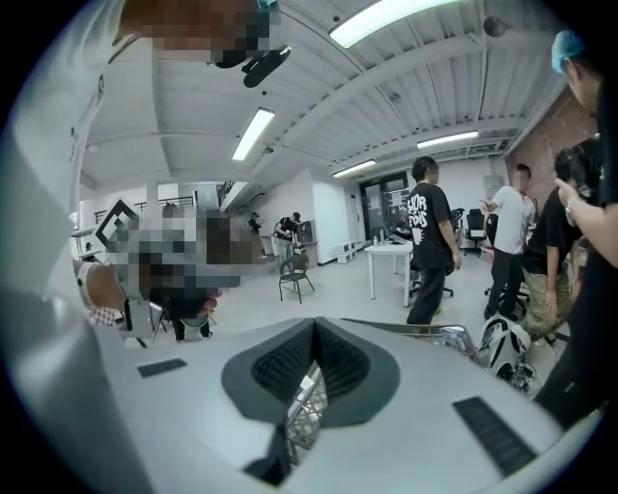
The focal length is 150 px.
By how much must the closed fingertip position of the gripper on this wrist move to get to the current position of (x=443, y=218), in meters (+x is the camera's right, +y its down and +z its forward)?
(0.944, -0.253, 0.739)

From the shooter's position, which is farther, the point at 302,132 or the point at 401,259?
the point at 401,259

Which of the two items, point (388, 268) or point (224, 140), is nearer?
point (224, 140)

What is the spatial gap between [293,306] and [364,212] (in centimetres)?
492.4

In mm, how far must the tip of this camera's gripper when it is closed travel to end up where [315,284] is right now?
2902

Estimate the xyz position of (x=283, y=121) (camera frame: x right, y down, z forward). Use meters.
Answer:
(-0.502, -2.014, 1.897)

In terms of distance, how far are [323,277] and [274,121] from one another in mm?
3150

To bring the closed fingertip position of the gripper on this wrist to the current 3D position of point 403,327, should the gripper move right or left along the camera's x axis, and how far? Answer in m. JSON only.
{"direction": "right", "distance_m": 0.412}

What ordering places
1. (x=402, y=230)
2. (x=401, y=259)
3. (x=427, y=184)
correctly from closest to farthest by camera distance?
(x=427, y=184) < (x=402, y=230) < (x=401, y=259)

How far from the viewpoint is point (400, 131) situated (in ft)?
7.61

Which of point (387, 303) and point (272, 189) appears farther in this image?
point (272, 189)

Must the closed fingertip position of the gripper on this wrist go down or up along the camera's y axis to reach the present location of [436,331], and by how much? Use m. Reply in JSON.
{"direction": "down", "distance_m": 0.324}

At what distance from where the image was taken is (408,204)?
45.11 inches

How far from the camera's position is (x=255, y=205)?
6.10m

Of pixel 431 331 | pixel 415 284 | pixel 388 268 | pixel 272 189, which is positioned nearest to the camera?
pixel 431 331

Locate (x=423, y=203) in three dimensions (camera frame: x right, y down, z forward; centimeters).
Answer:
(84.5, -33.4, 95.5)

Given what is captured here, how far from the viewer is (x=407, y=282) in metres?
1.57

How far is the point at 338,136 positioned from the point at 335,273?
118.31 inches

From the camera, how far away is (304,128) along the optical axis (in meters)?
1.91

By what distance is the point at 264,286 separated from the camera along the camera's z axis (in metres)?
3.07

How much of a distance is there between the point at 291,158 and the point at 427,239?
3.44 m

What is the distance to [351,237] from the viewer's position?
16.943ft

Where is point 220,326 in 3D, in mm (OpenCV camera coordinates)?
(-1284, 1105, 1643)

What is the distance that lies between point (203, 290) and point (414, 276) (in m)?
2.92

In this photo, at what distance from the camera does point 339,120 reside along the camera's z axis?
2017mm

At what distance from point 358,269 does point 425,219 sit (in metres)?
2.58

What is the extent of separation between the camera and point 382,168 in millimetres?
4256
